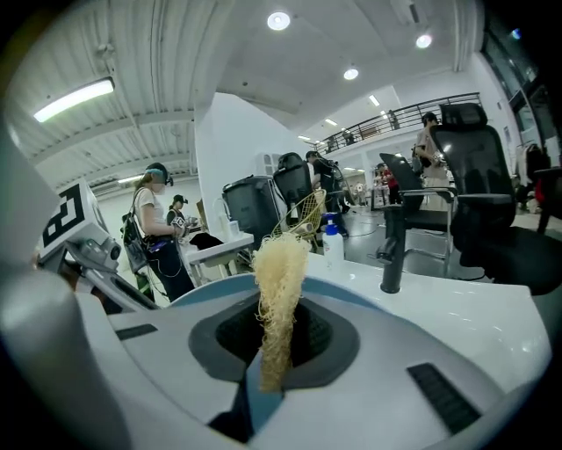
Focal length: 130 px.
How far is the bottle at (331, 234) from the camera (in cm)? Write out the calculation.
Actual size ≈ 14.9 cm
Edges: (330, 212), (335, 272)
Size in pixels = √((335 - 330)² + (272 - 212)²) = 60 px
Depth = focal length × actual size / size in pixels = 130 × 14.9 / 60 = 32.3 cm
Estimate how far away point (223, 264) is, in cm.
96.7
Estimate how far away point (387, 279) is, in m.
0.218
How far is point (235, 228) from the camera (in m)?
1.043
